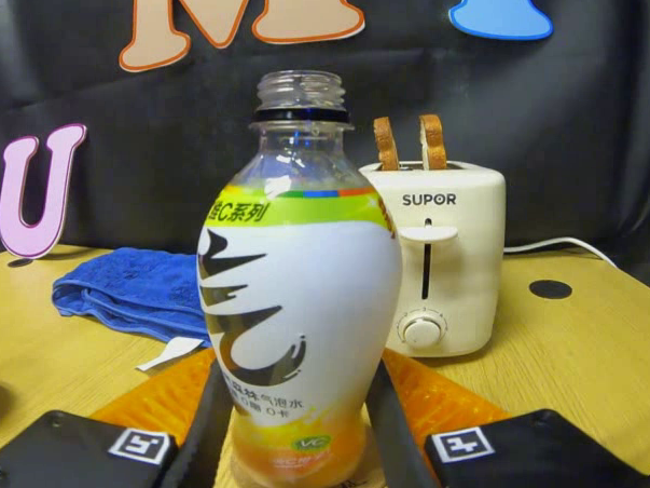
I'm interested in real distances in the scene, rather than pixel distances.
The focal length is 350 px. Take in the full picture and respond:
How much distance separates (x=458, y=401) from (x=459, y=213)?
0.14 m

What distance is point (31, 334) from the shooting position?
26.1 cm

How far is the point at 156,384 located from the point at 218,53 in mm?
463

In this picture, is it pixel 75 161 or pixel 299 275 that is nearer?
pixel 299 275

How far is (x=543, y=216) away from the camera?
1.385ft

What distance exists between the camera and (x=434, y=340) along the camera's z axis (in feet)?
0.75

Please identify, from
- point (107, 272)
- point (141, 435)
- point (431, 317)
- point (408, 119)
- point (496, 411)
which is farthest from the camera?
point (408, 119)

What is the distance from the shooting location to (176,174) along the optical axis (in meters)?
0.49

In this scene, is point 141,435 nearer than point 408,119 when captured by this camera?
Yes

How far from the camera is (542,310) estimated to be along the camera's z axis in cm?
30.5

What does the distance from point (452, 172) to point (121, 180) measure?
1.730 feet

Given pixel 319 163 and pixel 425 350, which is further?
pixel 425 350

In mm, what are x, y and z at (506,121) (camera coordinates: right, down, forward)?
(239, -171, 375)

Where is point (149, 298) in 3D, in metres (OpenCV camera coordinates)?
(-0.181, 0.069, 0.322)

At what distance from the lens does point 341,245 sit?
8.9cm

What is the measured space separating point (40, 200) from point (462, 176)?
74.9cm

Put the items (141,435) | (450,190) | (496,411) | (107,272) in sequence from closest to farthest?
1. (141,435)
2. (496,411)
3. (450,190)
4. (107,272)

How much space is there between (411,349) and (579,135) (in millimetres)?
394

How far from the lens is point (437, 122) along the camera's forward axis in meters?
0.27

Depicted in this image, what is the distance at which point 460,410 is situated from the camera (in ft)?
0.31

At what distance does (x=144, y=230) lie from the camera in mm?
544

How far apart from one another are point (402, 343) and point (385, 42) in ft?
1.27

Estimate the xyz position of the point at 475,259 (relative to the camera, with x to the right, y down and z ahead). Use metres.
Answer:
(0.100, 0.014, 0.213)
